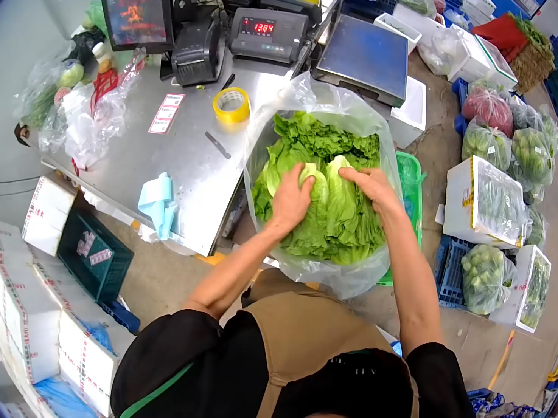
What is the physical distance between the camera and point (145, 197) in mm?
565

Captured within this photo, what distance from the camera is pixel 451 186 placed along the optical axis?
120.6 centimetres

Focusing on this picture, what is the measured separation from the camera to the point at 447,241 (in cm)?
124.7

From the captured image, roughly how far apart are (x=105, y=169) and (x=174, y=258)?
91.4 centimetres

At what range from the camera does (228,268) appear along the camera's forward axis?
0.38 metres

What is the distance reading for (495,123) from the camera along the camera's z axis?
3.578ft

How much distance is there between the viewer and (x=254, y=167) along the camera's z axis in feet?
2.04

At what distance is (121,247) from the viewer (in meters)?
1.27

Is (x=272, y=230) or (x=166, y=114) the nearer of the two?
(x=272, y=230)

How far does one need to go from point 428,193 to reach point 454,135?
0.67m

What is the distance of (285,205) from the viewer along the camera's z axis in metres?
0.41

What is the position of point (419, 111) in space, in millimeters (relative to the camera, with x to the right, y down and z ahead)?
(915, -646, 1231)

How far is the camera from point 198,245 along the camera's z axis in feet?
1.80

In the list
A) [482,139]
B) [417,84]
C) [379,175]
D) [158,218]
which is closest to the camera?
[379,175]

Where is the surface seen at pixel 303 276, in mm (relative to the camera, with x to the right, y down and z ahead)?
(49, 138, 458)

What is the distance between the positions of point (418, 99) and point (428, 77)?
0.96 meters

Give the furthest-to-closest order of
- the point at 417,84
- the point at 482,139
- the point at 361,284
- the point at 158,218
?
the point at 417,84, the point at 482,139, the point at 158,218, the point at 361,284

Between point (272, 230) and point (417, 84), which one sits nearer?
point (272, 230)

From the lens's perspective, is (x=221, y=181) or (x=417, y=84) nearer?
(x=221, y=181)

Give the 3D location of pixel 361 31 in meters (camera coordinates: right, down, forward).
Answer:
(0.454, -1.022, 0.982)

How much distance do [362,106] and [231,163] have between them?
1.195ft

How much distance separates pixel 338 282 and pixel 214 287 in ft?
0.89

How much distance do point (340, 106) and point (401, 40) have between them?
116.3cm
